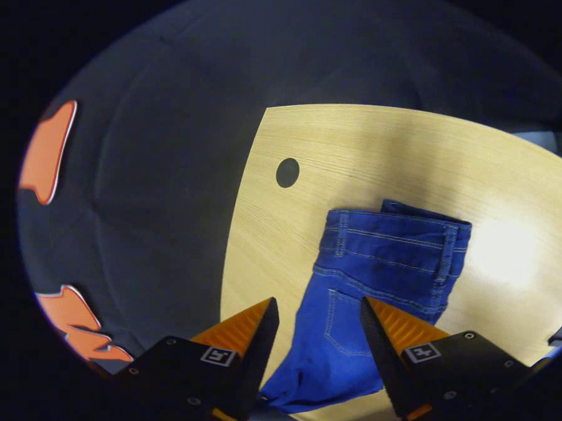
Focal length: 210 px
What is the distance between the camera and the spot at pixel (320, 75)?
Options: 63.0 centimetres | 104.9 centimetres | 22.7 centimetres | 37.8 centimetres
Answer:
37.8 centimetres
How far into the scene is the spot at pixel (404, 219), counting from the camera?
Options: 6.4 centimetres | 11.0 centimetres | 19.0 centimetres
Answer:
19.0 centimetres
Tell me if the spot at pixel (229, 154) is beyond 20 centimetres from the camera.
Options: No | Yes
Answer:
Yes
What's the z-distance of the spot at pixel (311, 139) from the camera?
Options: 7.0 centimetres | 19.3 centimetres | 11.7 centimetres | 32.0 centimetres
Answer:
32.0 centimetres
